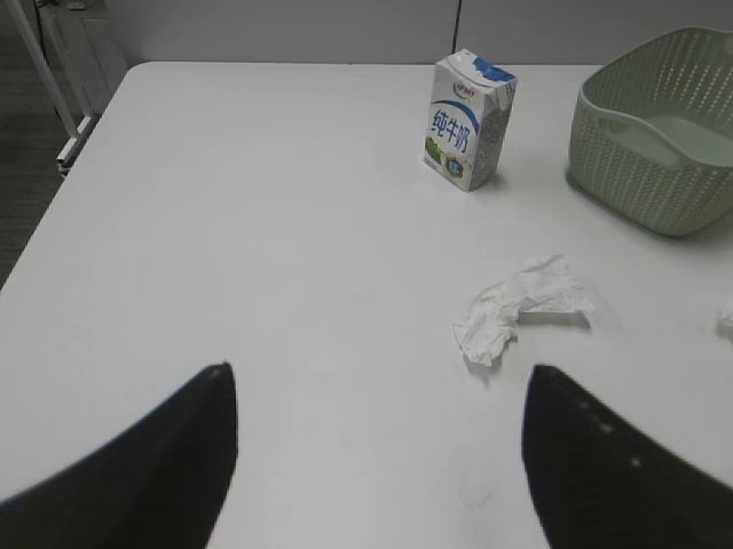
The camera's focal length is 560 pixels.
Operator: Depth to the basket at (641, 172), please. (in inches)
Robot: ~18.1 inches.
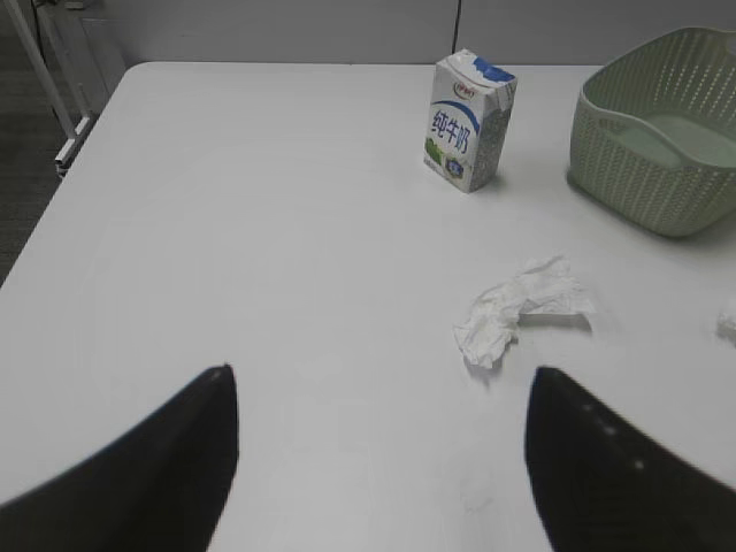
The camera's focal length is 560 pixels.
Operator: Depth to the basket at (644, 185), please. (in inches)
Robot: ~18.3 inches.
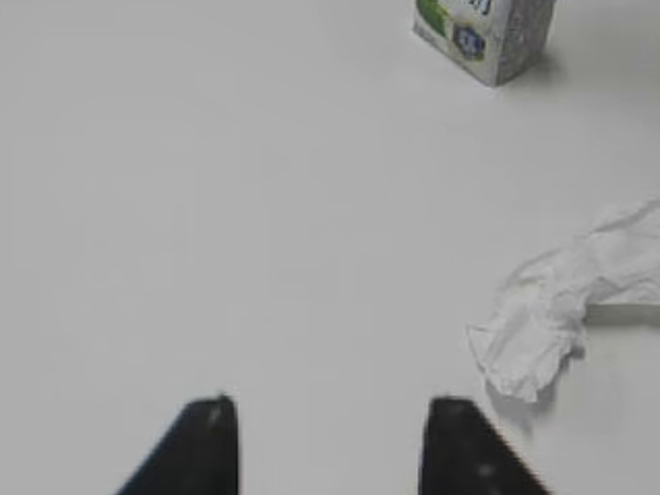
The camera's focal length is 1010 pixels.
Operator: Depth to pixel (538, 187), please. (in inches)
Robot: ~19.1 inches.
